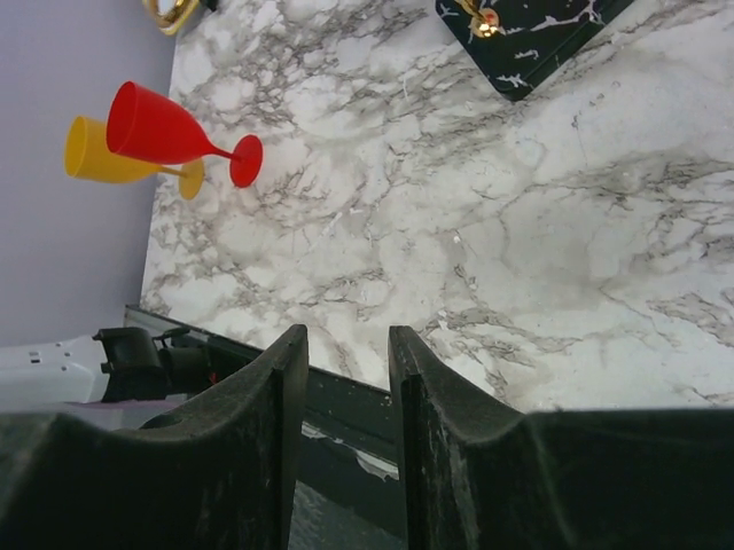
(1) Checking: how far is the point at (x=673, y=358) from my camera right now?
Solution: Close to 0.294 meters.
(2) Estimate the camera's range to the point at (x=365, y=419).
Solution: The camera is 0.452 meters from the point at (x=365, y=419).
(3) Distance of the point at (x=383, y=110) from the lens?
Solution: About 0.474 meters from the camera.
(4) depth check: the point at (x=638, y=201) vs the point at (x=237, y=126), which is farther
Solution: Probably the point at (x=237, y=126).
(5) Which is closer: the point at (x=242, y=372), the point at (x=166, y=57)?
Solution: Closer: the point at (x=242, y=372)
(6) Now find how far the point at (x=237, y=126) is from the point at (x=383, y=110).
Solution: Around 0.269 meters.
(7) What distance separates the point at (x=166, y=57) from the point at (x=242, y=372)?
Solution: Roughly 0.912 meters.
